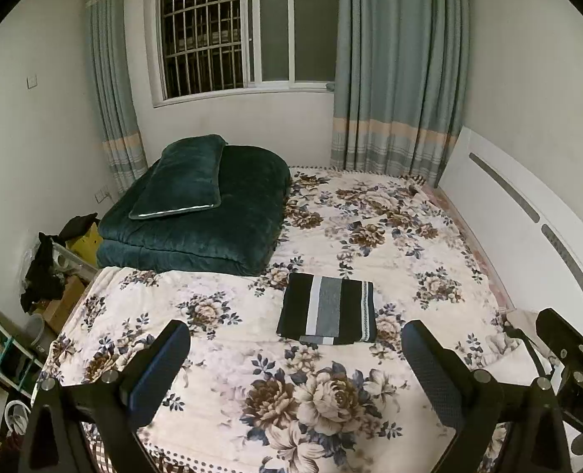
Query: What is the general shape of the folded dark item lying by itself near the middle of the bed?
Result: The folded dark item is roughly rectangular.
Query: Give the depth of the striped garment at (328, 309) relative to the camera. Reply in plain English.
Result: Roughly 2.4 feet from the viewpoint.
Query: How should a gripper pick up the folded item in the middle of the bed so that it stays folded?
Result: The gripper should grasp all the folded layers together and lift slowly, keeping the item level.
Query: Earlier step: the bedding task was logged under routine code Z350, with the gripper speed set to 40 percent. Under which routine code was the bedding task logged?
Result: Routine code Z350.
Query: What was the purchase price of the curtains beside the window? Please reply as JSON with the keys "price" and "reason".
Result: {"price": null, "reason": "The price of the curtains cannot be determined from the photo."}
